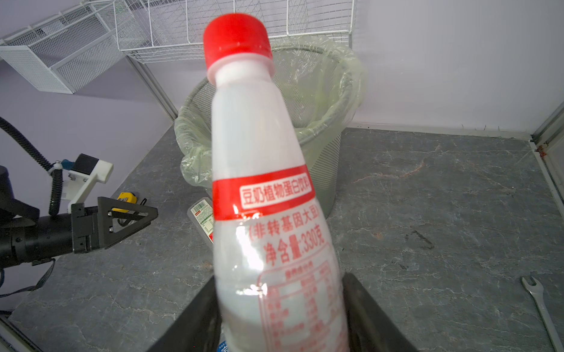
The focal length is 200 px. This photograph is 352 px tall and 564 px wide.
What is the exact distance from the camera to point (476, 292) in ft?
1.136

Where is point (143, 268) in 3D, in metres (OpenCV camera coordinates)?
(-0.333, 0.208, 0.490)

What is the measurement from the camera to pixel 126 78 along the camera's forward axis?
0.702m

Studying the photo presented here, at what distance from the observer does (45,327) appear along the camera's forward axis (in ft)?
1.503

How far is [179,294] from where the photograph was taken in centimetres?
43.9

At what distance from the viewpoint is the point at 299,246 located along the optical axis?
0.068m

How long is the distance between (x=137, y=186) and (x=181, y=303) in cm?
41.6

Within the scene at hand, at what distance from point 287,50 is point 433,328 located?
19.46 inches

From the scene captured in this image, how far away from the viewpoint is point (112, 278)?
1.613 feet

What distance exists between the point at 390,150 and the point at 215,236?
572 mm

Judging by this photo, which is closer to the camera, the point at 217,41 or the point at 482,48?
the point at 217,41

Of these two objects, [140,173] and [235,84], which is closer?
[235,84]

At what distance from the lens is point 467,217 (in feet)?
1.359

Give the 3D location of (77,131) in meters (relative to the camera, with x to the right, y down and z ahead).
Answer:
(-0.612, -0.125, 0.600)

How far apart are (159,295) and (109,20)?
2.330 feet

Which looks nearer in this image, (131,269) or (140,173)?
(131,269)

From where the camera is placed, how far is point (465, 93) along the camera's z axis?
0.498 m

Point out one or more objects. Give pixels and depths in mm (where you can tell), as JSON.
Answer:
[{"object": "white red-capped bottle", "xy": [264, 183], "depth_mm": 69}, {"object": "bin", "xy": [322, 99], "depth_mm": 367}, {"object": "wrench", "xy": [540, 311]}]
